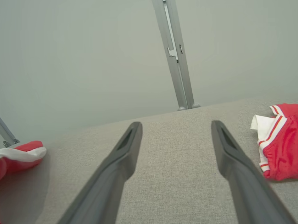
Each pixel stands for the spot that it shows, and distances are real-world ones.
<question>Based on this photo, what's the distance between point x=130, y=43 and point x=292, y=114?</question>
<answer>roughly 0.612 m</answer>
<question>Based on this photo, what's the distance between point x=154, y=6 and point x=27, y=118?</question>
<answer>roughly 0.863 m</answer>
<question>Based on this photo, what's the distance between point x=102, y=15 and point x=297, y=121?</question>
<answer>roughly 0.715 m</answer>
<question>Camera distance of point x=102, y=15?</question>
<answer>That's 0.690 m.</answer>
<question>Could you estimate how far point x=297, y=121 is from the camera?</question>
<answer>Around 0.251 m.</answer>
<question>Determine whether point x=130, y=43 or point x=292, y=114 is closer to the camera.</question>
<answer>Point x=292, y=114 is closer to the camera.</answer>
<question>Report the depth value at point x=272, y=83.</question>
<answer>0.665 m from the camera.</answer>
